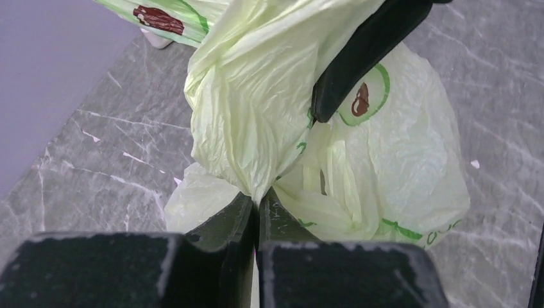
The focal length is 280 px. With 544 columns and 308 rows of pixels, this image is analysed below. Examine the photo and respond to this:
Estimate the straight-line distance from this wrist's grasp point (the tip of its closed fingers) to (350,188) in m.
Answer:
0.06

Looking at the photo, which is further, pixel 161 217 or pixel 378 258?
pixel 161 217

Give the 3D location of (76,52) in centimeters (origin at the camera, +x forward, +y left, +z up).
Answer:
(48.8, 34.7, 18.3)

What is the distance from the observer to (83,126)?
49.3cm

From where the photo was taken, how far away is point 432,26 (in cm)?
42.5

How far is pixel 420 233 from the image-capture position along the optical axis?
169 mm

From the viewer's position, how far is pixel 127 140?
45.8cm

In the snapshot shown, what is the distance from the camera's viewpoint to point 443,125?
0.553 ft

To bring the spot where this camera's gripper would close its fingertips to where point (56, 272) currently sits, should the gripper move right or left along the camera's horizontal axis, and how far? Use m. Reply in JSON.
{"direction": "left", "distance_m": 0.019}

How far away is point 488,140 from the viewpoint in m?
0.34

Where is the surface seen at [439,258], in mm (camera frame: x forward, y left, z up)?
(297, -183, -111)

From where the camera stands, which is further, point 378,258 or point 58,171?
point 58,171

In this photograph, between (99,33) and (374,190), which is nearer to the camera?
(374,190)

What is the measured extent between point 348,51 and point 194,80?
7.1 centimetres

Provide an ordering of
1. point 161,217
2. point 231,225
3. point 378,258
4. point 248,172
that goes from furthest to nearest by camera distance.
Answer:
point 161,217 > point 248,172 > point 231,225 > point 378,258

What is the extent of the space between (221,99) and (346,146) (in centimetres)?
9.4

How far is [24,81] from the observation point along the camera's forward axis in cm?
43.9

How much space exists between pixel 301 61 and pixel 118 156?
0.42 m

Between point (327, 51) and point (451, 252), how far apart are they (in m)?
0.29

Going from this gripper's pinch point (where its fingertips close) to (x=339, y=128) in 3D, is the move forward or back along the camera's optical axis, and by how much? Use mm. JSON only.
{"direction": "forward", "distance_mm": 26}

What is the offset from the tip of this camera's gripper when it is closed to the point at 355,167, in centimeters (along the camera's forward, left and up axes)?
(2.3, -5.8, 1.0)

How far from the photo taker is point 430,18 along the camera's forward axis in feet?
1.42

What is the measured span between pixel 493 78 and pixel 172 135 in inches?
18.50

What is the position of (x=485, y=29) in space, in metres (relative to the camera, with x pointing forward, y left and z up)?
(0.403, -0.315, 0.185)

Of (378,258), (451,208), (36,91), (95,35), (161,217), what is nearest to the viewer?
(378,258)

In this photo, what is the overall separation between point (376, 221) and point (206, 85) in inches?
5.07

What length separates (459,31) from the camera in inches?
16.22
